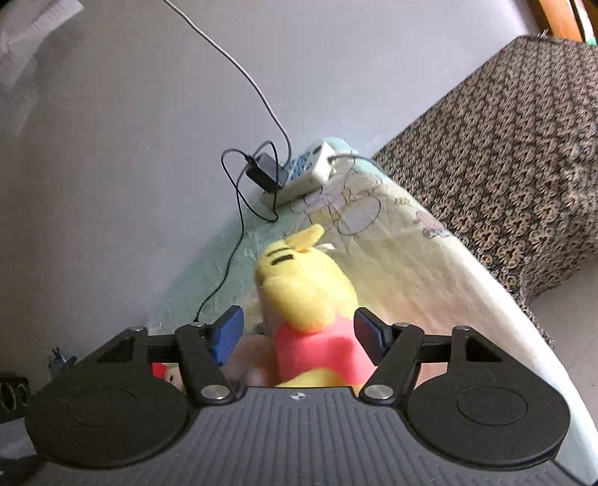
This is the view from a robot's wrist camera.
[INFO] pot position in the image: Pot not found
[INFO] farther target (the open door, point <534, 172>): Not found
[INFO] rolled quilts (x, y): No rolled quilts visible
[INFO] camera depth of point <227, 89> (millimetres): 523
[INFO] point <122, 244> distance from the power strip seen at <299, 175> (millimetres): 530
